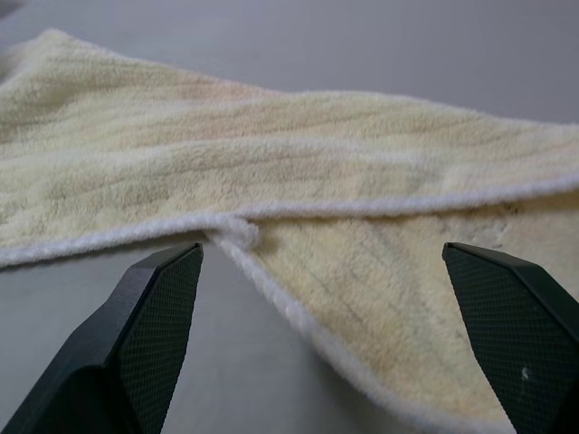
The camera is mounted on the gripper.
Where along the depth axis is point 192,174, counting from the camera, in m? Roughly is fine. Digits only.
0.18
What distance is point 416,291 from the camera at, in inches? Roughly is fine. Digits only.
6
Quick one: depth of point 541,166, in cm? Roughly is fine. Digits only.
18
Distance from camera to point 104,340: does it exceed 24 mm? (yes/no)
yes
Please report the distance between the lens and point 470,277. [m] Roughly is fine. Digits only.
0.09
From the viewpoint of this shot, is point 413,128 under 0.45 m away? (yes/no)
yes
